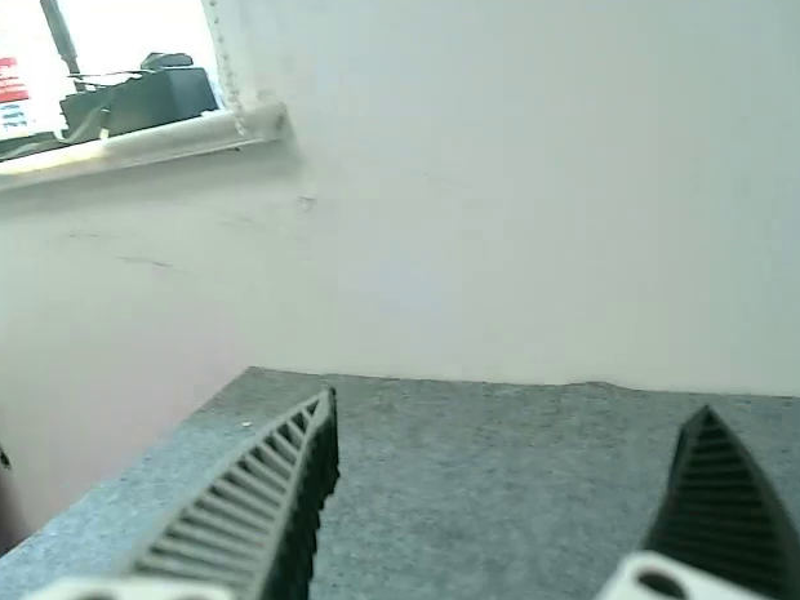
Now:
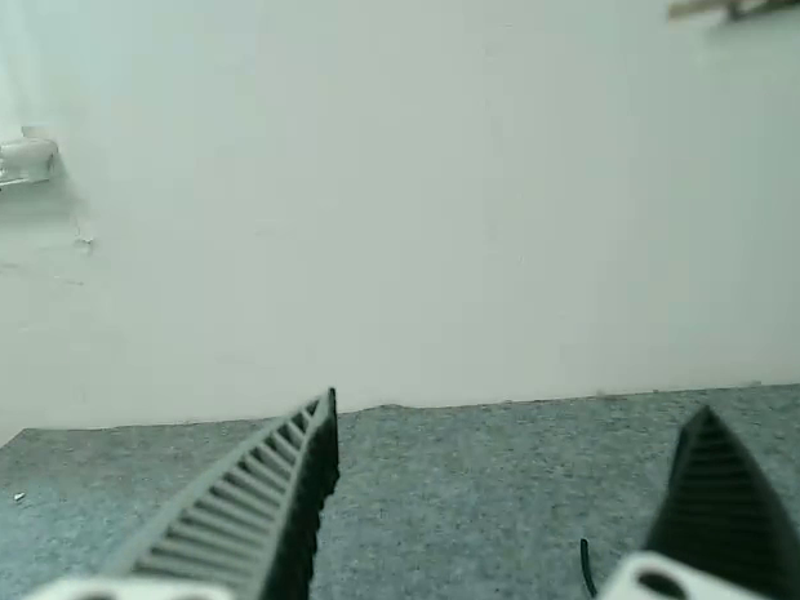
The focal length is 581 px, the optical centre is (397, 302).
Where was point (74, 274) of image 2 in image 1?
[296, 229]
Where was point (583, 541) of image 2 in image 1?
out of view
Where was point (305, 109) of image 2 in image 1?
[528, 54]
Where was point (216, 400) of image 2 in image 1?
[416, 357]
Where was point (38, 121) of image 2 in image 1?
[270, 86]
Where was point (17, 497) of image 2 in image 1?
[245, 424]
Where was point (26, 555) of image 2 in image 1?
hidden
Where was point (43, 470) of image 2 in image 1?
[265, 406]
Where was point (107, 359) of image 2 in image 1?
[321, 310]
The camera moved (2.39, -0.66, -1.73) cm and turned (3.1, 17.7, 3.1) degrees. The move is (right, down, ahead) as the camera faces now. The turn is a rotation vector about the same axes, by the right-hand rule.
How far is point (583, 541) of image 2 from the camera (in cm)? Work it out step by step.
Match in image 1: out of view, so can't triangulate
Depth by eye ≈ 35.5 cm
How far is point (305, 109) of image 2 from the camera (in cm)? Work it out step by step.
Match in image 1: (528, 54)
Lens distortion: small
Without the rotation = (528, 54) rotated by (-3.1, -17.7, -3.1) degrees = (333, 93)
Shift in x = 333 − 305 = 28 px
Pixels from centre = 333 − 397 = -64 px
Depth = (focal length × move right − pixels from centre × move ahead) ÷ shift = (581 × 2.39 − (-64) × (-1.73)) ÷ 28 = (1388.59 − 110.72) ÷ 28 = 1277.87 ÷ 28 = 45.6 cm
